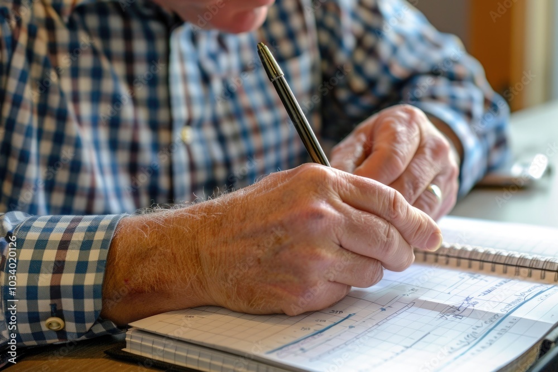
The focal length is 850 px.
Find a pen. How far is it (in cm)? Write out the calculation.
Position in the image: (292, 106)
Edge pixels: (259, 43), (328, 166)
Size in the image = √((328 − 259)² + (166 − 43)²) = 141 px
True size ≈ 8.3 cm
Depth = focal length × true size ÷ size in the image = 850 × 8.3 ÷ 141 = 50.0 cm
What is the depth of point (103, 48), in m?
0.673
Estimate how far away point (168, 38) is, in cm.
69.5
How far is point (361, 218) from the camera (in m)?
0.450
